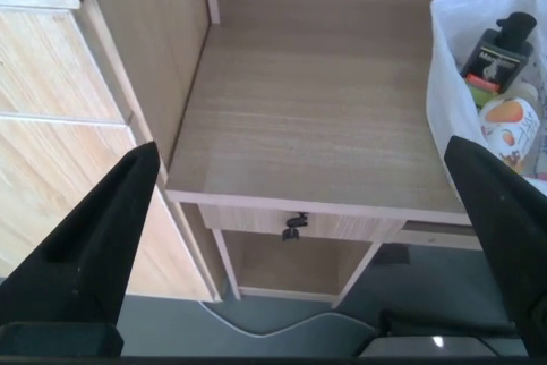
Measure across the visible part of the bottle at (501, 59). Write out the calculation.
Physical span ≈ 6.2 cm
Edges: (478, 41), (519, 72)
Span in the image = √((519 − 478)² + (72 − 41)²) = 51 px
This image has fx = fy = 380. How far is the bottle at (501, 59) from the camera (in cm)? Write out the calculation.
Depth = focal length × physical span ÷ span in the image = 380 × 6.2 ÷ 51 = 46.2 cm
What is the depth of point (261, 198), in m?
0.441
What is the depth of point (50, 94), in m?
0.337
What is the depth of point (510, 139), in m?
0.415
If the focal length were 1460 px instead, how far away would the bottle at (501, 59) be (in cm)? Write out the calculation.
Depth = focal length × physical span ÷ span in the image = 1460 × 6.2 ÷ 51 = 177.5 cm
